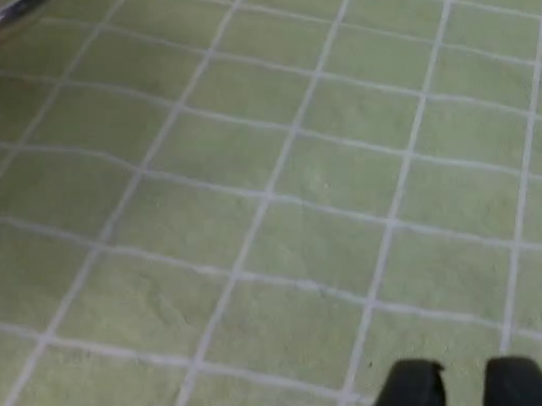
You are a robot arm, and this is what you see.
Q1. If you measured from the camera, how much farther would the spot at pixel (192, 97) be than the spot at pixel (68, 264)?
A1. 6.5 cm

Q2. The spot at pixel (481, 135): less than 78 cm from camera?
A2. yep

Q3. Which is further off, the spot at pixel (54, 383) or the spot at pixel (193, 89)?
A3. the spot at pixel (193, 89)

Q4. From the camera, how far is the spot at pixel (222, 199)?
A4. 36.9 cm

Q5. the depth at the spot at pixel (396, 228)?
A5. 35.9 cm

